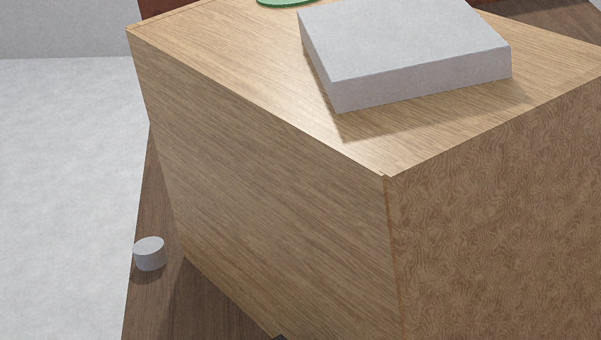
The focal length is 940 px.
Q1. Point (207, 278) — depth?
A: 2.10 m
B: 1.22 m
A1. B: 1.22 m

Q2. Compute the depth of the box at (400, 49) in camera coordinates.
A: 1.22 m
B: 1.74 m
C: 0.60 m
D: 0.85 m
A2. D: 0.85 m

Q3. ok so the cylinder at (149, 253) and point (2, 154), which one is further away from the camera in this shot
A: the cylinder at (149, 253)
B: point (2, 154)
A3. B: point (2, 154)

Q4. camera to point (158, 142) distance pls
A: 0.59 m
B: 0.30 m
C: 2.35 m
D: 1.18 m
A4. D: 1.18 m

